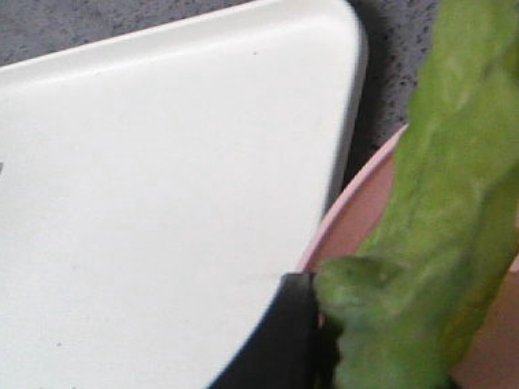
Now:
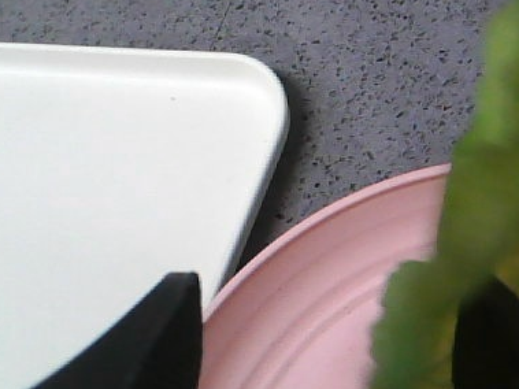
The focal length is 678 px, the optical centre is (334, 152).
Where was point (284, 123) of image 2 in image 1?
[361, 50]
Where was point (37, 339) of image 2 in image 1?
[171, 312]
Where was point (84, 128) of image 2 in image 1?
[181, 103]
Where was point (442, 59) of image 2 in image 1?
out of view
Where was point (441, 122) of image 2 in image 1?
out of view
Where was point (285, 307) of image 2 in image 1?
hidden
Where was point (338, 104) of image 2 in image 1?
[418, 13]
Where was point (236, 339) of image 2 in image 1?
hidden
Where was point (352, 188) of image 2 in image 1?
hidden
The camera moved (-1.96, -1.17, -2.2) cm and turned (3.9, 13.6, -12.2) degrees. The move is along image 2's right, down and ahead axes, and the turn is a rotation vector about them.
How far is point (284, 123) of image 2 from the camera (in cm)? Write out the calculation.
Same point in image 1: (361, 50)
Lens distortion: small
Without the rotation = (361, 50) rotated by (-3.9, -13.6, 12.2) degrees = (216, 86)
Parallax in x = 216 - 284 = -68 px
Pixels from centre = 216 - 334 = -118 px
Depth = (focal length * move right - pixels from centre * move ahead) / parallax = (678 * (-1.96) - (-118) * (-2.2)) / (-68) = (-1328.88 - 259.6) / (-68) = -1588.48 / (-68) = 23.4 cm
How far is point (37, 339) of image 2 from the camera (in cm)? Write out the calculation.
Same point in image 1: (171, 312)
Lens distortion: small
Without the rotation = (171, 312) rotated by (-3.9, -13.6, 12.2) degrees = (-58, 319)
Parallax in x = -58 - 37 = -95 px
Pixels from centre = -58 - 334 = -392 px
Depth = (focal length * move right - pixels from centre * move ahead) / parallax = (678 * (-1.96) - (-392) * (-2.2)) / (-95) = (-1328.88 - 862.4) / (-95) = -2191.28 / (-95) = 23.1 cm
